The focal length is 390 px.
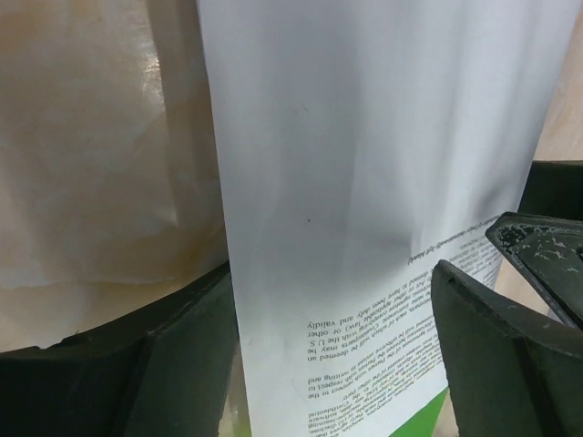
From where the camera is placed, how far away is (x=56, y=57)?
9.7 centimetres

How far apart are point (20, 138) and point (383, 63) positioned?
0.102 metres

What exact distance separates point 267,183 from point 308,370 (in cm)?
8.3

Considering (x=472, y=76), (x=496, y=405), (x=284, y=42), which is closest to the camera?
(x=496, y=405)

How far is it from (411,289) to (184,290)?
105 mm

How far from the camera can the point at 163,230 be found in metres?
0.131

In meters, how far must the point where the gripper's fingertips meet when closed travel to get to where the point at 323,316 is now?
0.020

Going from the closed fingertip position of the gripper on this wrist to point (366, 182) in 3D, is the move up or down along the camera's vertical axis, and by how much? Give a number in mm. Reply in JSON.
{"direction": "up", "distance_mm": 32}

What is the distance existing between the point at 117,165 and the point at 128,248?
1.05 inches

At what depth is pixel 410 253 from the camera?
16.3 cm

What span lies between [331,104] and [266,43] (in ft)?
0.087

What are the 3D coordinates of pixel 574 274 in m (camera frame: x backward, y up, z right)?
(-0.150, -0.023, 0.117)

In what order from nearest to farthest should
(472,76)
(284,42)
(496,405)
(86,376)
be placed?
(86,376) < (496,405) < (284,42) < (472,76)

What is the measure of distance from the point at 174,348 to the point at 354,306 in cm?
8.7

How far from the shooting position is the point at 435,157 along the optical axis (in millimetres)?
151

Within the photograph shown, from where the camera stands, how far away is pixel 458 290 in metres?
0.108

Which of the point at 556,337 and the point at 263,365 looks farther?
the point at 263,365

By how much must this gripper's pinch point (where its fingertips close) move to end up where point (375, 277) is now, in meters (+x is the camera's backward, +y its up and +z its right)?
(-0.010, -0.005, 0.018)

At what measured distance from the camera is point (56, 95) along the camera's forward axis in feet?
0.328

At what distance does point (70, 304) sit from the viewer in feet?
0.404

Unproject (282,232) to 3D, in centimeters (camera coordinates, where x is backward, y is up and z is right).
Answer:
(-13.1, -0.5, -0.2)

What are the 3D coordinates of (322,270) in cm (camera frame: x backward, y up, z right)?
(-14.4, -1.9, 1.1)

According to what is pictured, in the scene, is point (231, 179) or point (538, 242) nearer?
point (231, 179)

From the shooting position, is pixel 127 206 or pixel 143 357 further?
pixel 127 206

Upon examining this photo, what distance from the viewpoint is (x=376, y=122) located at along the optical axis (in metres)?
0.131

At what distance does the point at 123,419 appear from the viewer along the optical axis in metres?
0.070

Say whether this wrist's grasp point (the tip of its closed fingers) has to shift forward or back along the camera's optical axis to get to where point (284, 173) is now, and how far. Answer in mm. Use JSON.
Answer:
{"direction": "back", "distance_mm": 25}
